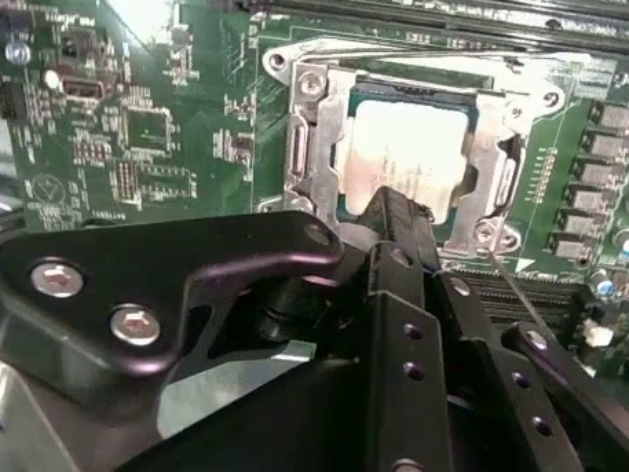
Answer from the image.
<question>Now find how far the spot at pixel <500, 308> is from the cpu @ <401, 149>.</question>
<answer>8.5 centimetres.</answer>
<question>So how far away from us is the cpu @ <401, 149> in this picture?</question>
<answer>18.8 centimetres.</answer>
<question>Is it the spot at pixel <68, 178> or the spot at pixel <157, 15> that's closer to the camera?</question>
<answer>The spot at pixel <157, 15>.</answer>
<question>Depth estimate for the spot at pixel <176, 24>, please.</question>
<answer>18.5 centimetres.</answer>
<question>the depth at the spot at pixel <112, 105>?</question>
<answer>20.0 centimetres.</answer>
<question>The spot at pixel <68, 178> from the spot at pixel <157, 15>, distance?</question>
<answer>7.3 centimetres.</answer>
